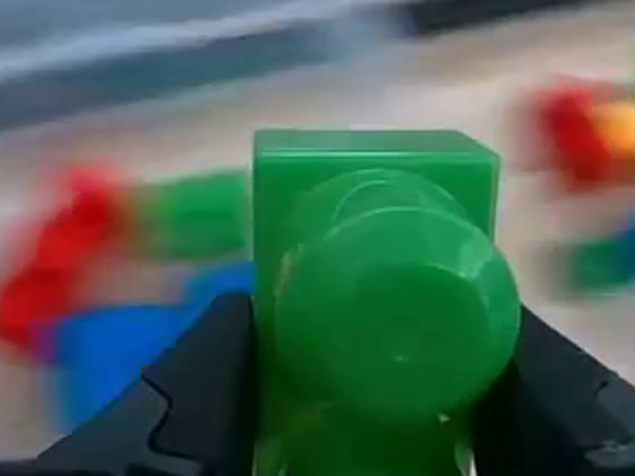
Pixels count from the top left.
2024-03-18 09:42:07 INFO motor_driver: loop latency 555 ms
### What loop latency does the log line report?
555 ms

### Is the point at (175,227) farther from the camera than the point at (264,420)?
yep

### Tell me whether the point at (33,403) is closer to the camera than the green block at (379,314).
nope

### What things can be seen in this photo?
A green block with a round knob between two dark gripper fingers, with blurry red, blue, green and yellow-orange pieces on a pale surface behind.

### distance camera the point at (299,287)
Reply in plain English.
Around 7.6cm.

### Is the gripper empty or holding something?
Holding something

### Estimate the distance between the camera and the point at (338,203). Reply in plain English.
The depth is 8.6cm.

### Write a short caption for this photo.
Gripper holding a green toy block

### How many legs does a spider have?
Eight

